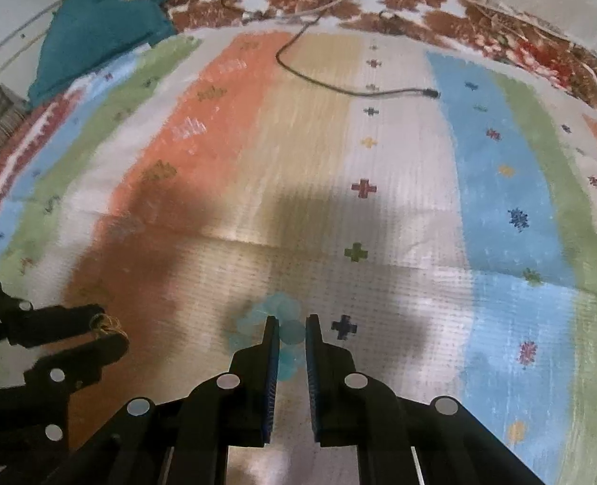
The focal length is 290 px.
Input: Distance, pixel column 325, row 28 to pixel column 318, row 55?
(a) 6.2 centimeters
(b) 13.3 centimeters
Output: b
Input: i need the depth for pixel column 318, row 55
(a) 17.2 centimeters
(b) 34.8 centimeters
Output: b
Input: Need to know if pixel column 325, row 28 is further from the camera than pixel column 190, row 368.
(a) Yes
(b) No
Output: a
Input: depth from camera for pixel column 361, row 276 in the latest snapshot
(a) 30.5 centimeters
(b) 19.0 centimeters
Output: b
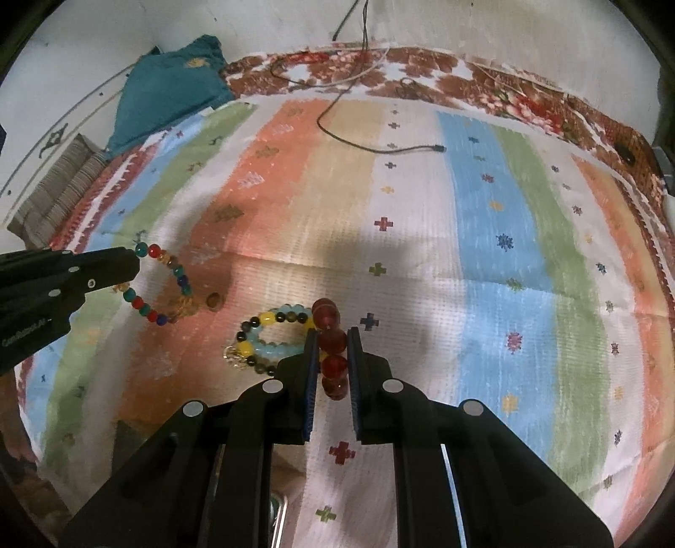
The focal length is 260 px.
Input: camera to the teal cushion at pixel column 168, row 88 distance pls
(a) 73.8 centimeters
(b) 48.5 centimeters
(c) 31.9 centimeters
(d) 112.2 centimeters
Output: b
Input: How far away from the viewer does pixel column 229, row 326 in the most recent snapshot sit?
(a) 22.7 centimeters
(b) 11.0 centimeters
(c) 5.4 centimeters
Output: a
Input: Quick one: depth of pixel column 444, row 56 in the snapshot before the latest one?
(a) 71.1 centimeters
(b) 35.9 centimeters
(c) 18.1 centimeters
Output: b
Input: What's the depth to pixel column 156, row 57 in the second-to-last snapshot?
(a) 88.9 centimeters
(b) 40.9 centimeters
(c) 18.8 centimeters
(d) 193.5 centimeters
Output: b
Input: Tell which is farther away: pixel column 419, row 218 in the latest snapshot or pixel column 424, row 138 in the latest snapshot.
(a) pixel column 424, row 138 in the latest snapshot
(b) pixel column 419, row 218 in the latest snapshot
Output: a
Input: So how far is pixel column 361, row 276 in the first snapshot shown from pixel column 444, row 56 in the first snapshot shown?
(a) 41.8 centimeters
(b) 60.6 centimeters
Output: a
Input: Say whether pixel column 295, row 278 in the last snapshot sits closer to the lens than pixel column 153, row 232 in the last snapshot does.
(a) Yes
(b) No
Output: a
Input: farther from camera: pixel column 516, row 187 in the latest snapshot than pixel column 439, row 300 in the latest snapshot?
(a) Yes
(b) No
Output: a
